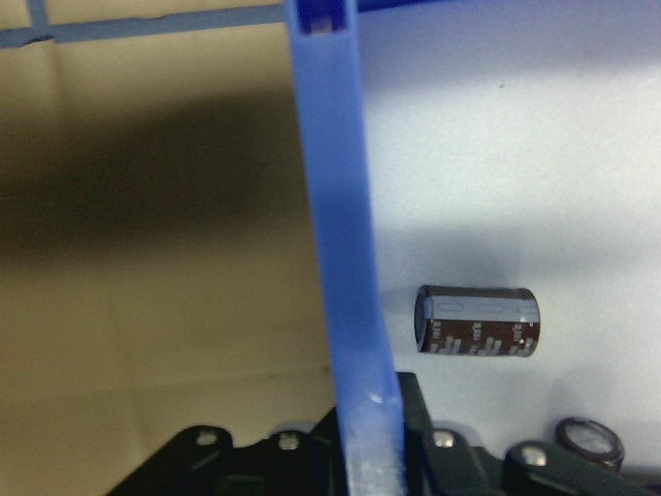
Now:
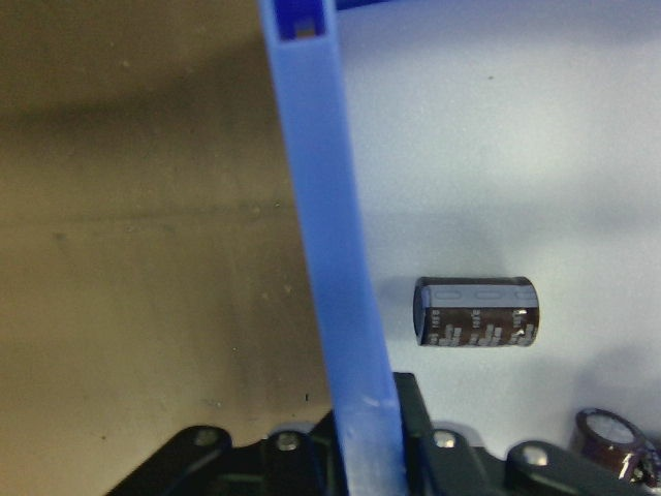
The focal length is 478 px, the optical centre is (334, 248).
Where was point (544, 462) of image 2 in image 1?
on the gripper
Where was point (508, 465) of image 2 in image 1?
on the gripper
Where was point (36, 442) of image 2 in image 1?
out of view
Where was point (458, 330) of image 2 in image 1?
moved
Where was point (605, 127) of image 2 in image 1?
out of view
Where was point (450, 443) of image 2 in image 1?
on the gripper
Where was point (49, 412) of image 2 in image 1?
out of view
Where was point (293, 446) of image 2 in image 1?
on the gripper
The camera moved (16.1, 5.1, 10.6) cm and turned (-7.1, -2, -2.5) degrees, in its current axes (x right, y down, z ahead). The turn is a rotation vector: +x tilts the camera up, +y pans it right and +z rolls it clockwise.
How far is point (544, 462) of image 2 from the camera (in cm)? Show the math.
Same point in image 1: it moves with the camera, so can't triangulate
Depth ~ 10.2 cm
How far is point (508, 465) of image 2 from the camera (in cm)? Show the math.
Same point in image 1: it moves with the camera, so can't triangulate
Depth ~ 10.1 cm
